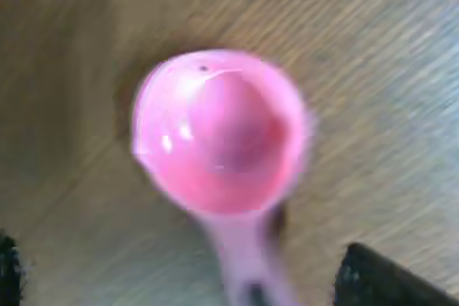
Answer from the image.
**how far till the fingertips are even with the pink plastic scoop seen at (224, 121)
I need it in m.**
Around 0.029m.

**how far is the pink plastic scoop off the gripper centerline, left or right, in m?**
Right: 0.012m.

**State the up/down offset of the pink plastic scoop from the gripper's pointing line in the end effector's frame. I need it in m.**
Up: 0.025m.

